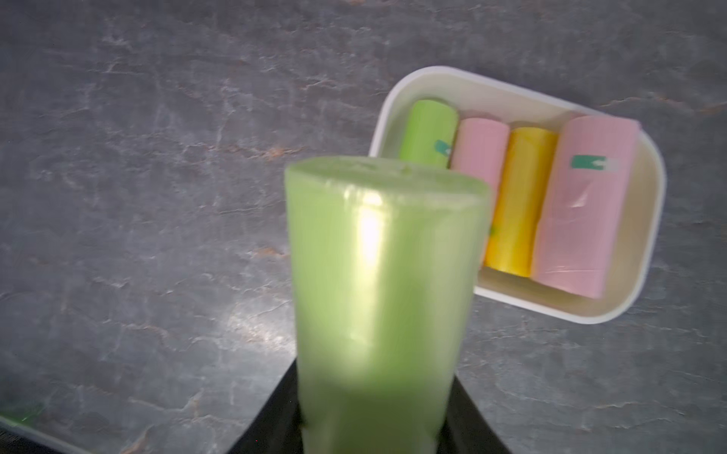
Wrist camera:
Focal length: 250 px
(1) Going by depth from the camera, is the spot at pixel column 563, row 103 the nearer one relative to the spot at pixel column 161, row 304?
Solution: yes
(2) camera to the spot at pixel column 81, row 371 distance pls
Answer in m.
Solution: about 0.266 meters
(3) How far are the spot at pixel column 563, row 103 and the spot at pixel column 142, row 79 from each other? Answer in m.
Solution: about 0.413 meters
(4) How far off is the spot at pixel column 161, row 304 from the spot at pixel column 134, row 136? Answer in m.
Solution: about 0.169 meters
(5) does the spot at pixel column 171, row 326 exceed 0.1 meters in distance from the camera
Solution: yes
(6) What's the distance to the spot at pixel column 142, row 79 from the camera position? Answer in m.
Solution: about 0.272 meters
